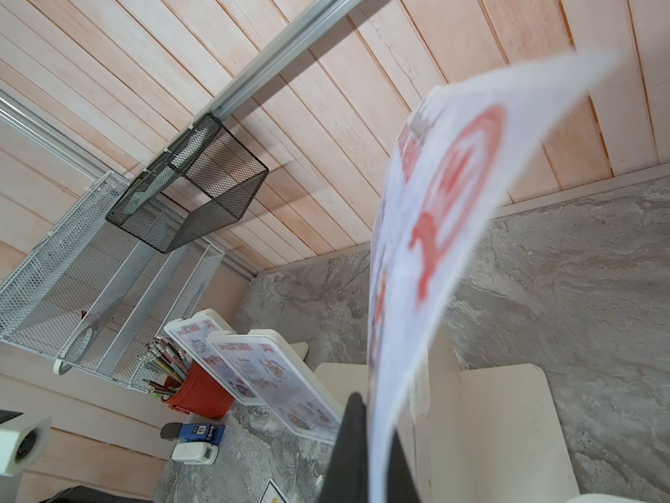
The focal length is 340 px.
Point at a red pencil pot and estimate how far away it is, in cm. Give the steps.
Position in the image: (202, 397)
Edges: (182, 384), (225, 413)
Size in pixels = √((225 − 182)² + (413 − 384)²) = 52 px
Actual size ≈ 10.8 cm
Distance from the camera = focal length × actual size ÷ size in pixels = 340 × 10.8 ÷ 52 = 70.6 cm
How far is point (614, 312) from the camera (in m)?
0.362
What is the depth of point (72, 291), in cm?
73.0
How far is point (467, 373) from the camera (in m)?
0.425
